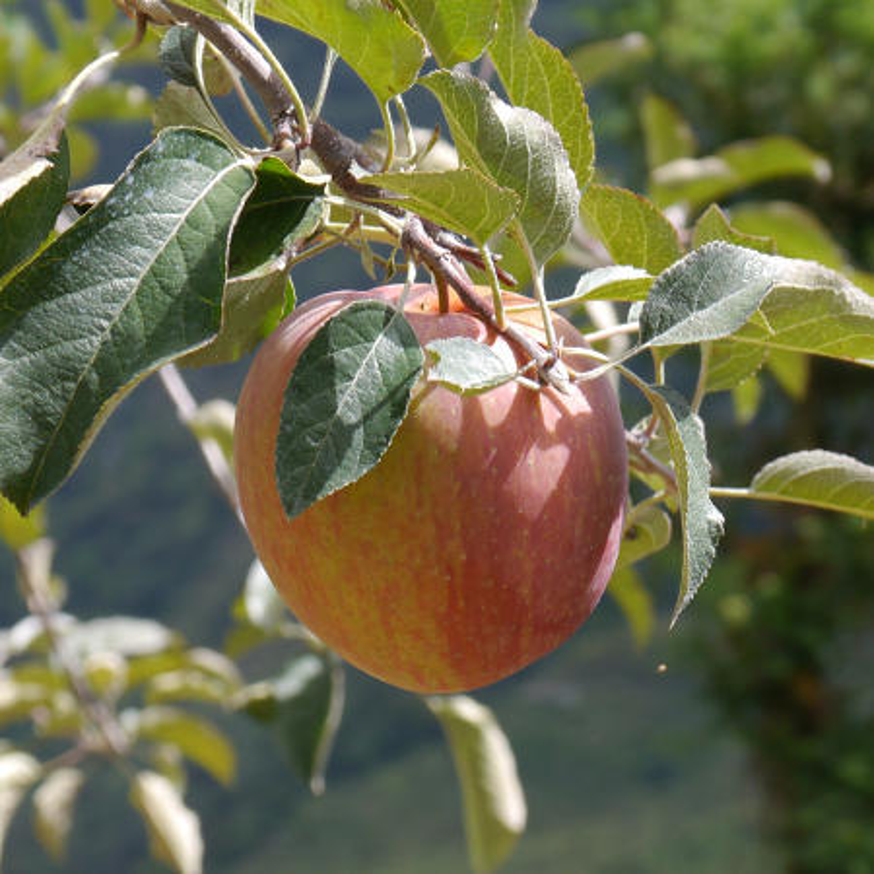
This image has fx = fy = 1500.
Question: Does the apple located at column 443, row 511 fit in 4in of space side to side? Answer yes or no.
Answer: Yes.

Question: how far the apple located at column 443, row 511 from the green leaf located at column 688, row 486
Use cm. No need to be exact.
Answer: 5cm.

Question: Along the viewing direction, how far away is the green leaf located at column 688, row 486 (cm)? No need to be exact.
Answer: 27cm.

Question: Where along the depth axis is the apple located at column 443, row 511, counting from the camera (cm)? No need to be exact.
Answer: 30cm.

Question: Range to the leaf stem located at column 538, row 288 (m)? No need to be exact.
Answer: 0.30m.

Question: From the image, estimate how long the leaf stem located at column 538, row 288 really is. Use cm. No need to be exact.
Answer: 3cm.

